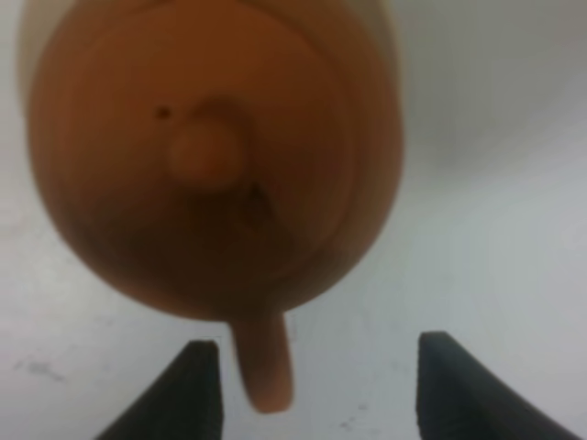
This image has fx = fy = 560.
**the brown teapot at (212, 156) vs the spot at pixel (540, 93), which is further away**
The more distant is the spot at pixel (540, 93).

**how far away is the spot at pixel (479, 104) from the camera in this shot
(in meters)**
About 0.180 meters.

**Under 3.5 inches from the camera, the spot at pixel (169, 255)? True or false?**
false

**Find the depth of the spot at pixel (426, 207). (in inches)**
7.5 inches or so.

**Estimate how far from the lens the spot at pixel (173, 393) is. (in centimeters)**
It's about 9.7 centimeters away.

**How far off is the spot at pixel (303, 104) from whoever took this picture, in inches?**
The camera is 4.4 inches from the spot at pixel (303, 104).

